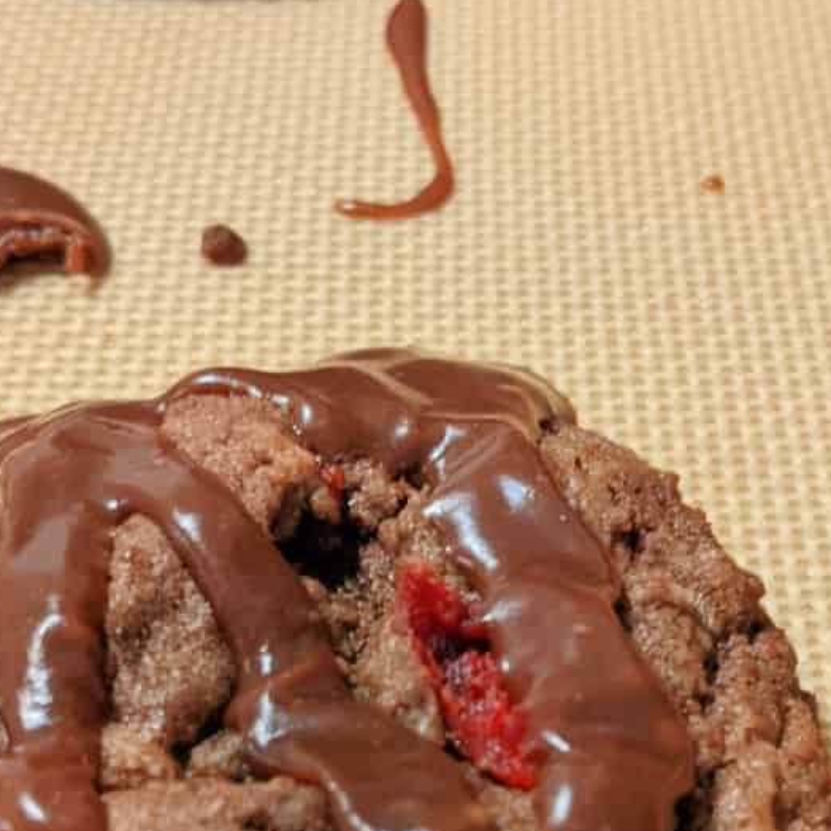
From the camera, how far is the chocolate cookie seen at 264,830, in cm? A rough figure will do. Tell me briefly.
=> The distance between the lens and the chocolate cookie seen at 264,830 is 14cm.
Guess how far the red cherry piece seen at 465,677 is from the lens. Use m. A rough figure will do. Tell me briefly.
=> Along the camera's viewing axis, the red cherry piece seen at 465,677 is 0.15m out.
